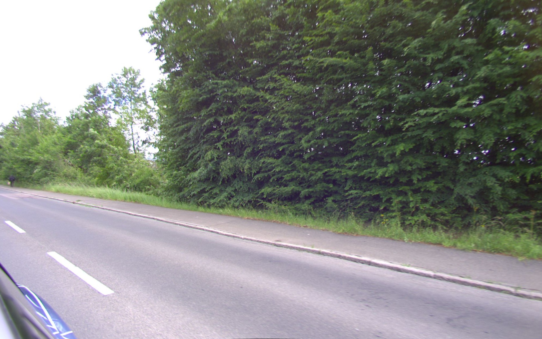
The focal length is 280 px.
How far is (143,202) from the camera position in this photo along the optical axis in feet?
50.0

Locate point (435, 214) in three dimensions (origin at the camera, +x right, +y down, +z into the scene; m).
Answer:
(4.66, 1.25, 7.79)

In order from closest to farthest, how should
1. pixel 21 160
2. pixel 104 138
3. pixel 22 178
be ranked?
1. pixel 104 138
2. pixel 21 160
3. pixel 22 178

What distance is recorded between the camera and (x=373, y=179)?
28.0 ft

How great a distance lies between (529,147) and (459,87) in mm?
2223

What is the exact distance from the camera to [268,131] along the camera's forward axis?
1175 cm

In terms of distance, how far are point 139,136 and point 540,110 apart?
26618 mm

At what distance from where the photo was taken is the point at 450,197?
7.63 m

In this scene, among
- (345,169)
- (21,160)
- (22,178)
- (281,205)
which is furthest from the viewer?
(22,178)

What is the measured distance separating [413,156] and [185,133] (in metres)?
11.7

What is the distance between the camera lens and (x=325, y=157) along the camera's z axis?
34.8 ft

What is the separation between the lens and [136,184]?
1993 cm

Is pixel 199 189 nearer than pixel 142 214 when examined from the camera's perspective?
No

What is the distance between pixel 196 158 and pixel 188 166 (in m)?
1.16

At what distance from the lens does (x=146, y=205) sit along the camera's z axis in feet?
48.2

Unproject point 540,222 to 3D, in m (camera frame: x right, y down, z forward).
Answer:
(6.36, 1.22, 6.55)

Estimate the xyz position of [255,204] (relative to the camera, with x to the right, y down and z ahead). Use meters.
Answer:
(-0.49, 1.49, 12.00)

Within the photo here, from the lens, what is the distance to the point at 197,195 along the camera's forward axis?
1389 centimetres

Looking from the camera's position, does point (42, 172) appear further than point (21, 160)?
No

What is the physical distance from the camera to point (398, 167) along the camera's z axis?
780 centimetres

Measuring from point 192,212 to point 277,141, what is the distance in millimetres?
4434

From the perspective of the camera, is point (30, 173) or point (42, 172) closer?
point (42, 172)

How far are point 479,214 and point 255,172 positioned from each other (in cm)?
728
